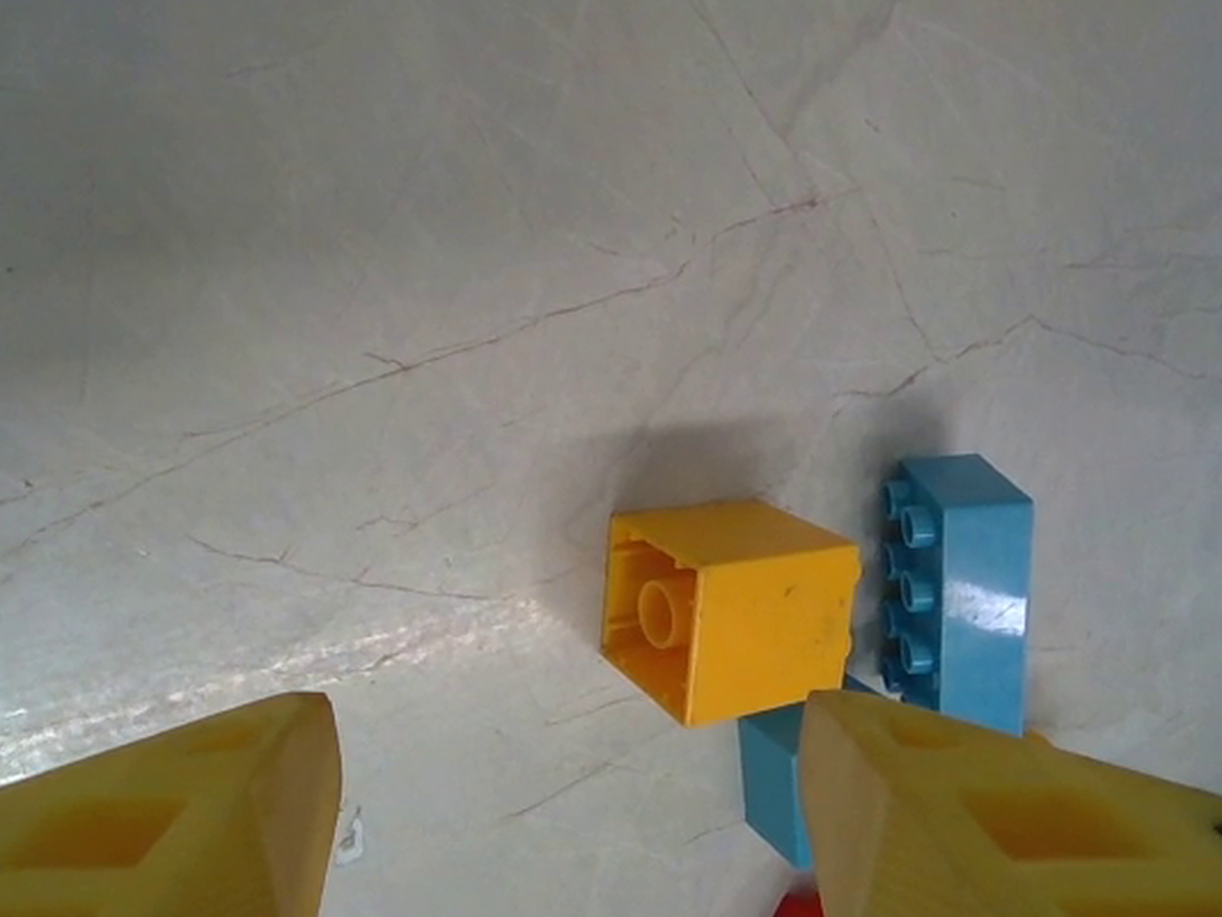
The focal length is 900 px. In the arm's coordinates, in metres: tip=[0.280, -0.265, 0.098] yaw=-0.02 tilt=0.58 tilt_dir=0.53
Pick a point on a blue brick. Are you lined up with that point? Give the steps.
Blue brick: pixel (957, 549)
Spot straight below the gripper: (349, 536)
Offset right in the image: about 0.123 m
Offset up in the image: about -0.014 m
Image right, in the arm's axes = (cos(yaw), sin(yaw)) = (cos(-0.02), sin(-0.02)) = (1.000, -0.020)
Image up, in the arm's axes = (-sin(yaw), cos(yaw)) = (0.020, 1.000)
Move = offset right * image right + offset up * image up = 0.123 * (1.000, -0.020) + (-0.014) * (0.020, 1.000) = (0.123, -0.016) m
Goal = tip + move = (0.280, -0.265) + (0.123, -0.016) = (0.403, -0.281) m
Distance to move = sqrt(0.123^2 + (-0.016)^2) = 0.124 m
Lined up (within 0.02 m)? 0.124 >= 0.02, so no
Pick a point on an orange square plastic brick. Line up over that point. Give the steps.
Orange square plastic brick: pixel (727, 594)
Spot straight below the gripper: (349, 536)
Offset right in the image: about 0.059 m
Offset up in the image: about -0.011 m
Image right, in the arm's axes = (cos(yaw), sin(yaw)) = (cos(-0.02), sin(-0.02)) = (1.000, -0.020)
Image up, in the arm's axes = (-sin(yaw), cos(yaw)) = (0.020, 1.000)
Move = offset right * image right + offset up * image up = 0.059 * (1.000, -0.020) + (-0.011) * (0.020, 1.000) = (0.059, -0.012) m
Goal = tip + move = (0.280, -0.265) + (0.059, -0.012) = (0.339, -0.277) m
Distance to move = sqrt(0.059^2 + (-0.012)^2) = 0.060 m
Already lined up (within 0.02 m)? 0.060 >= 0.02, so no
